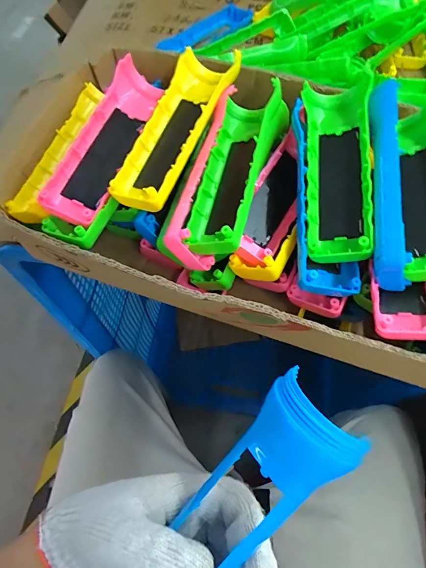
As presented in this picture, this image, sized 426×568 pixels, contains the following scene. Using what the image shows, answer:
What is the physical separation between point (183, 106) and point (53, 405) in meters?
1.104

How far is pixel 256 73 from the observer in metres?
0.322

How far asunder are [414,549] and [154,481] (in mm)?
366

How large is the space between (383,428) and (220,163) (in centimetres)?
45.6

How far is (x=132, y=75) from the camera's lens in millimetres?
299

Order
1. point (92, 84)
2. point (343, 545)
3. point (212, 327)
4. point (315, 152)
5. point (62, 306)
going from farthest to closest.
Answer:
point (212, 327), point (62, 306), point (343, 545), point (92, 84), point (315, 152)

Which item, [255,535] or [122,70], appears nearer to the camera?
[255,535]

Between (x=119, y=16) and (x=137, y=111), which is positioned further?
(x=119, y=16)

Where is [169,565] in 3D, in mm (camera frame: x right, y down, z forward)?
(-22, 145, 183)

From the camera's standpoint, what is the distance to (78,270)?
0.299 metres

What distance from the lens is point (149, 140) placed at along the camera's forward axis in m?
0.276

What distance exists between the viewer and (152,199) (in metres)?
0.241

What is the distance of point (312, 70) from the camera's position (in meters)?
0.358

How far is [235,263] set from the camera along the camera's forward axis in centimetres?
26.6

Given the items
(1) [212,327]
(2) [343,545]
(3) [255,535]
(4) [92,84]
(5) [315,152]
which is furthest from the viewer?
(1) [212,327]

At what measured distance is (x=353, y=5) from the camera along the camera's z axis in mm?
396

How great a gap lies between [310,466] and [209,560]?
0.077m

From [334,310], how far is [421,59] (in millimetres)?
392

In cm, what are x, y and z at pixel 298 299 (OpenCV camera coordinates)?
(6.6, 1.2, 27.3)

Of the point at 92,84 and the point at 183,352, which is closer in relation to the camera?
the point at 92,84

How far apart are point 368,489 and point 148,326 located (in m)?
0.701

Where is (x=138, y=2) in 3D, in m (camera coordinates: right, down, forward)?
(-0.116, -0.436, 0.551)

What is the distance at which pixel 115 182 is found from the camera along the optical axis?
0.254m
